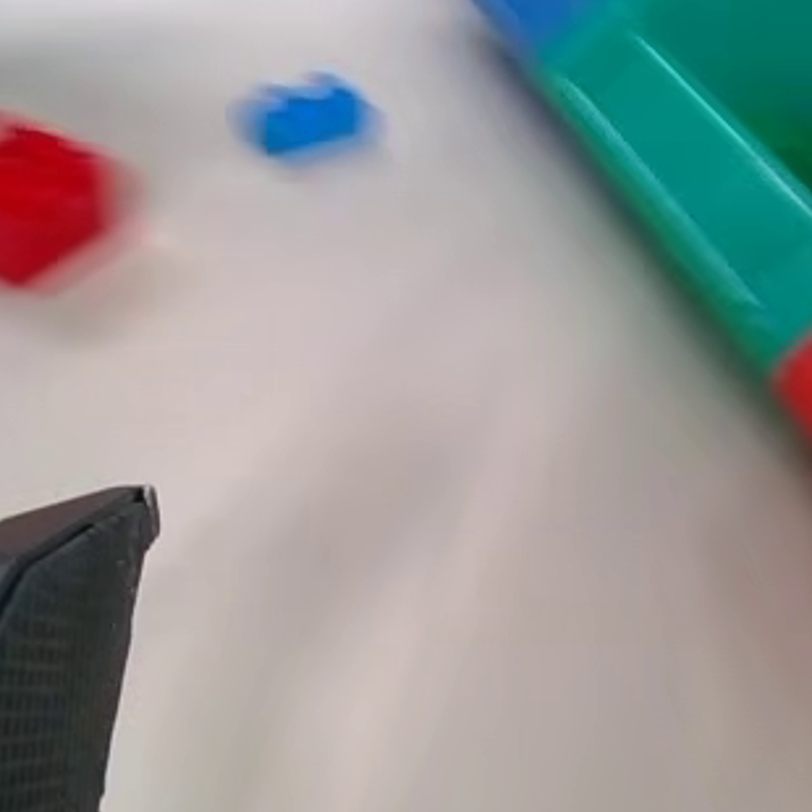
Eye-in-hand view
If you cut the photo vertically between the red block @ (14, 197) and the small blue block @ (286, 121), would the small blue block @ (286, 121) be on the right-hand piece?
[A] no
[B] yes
[B]

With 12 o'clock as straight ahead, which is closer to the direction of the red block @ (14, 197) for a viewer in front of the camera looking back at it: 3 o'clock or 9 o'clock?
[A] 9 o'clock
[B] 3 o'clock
[B]

